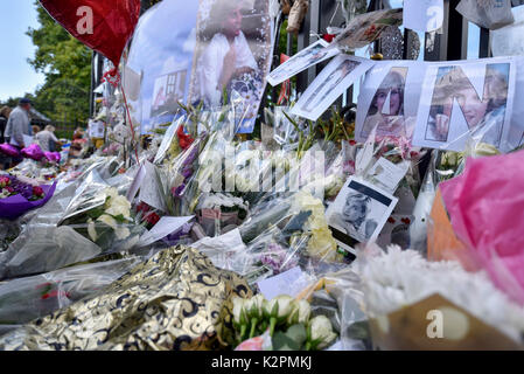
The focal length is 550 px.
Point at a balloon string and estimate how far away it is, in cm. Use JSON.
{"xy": [130, 120], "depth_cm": 267.4}
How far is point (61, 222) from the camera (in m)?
1.850
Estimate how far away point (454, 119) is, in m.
2.043
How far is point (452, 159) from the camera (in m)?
1.889
